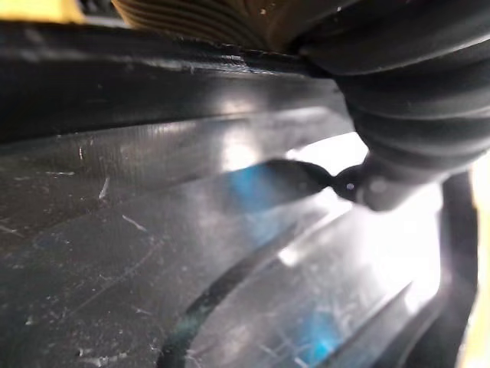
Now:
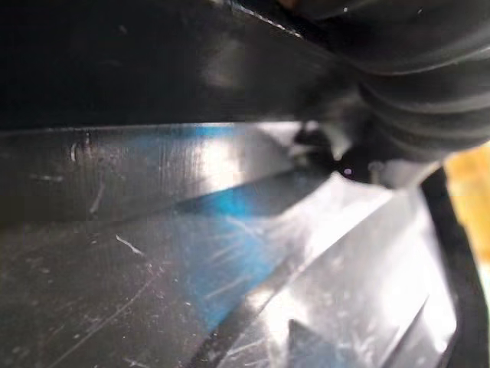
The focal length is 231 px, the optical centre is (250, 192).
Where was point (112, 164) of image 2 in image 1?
moved
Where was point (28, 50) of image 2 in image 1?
on the gripper
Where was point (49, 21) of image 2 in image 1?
on the gripper
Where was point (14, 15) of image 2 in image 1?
on the gripper
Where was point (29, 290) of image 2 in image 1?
on the gripper
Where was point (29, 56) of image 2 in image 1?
on the gripper
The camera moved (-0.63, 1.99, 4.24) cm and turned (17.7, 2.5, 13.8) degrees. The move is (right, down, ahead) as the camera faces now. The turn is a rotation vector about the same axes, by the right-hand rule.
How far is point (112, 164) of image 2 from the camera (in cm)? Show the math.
Same point in image 1: it moved, so can't triangulate
Depth ≈ 6.4 cm
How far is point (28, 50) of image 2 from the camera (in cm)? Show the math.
Same point in image 1: it moves with the camera, so can't triangulate
Depth ≈ 4.1 cm
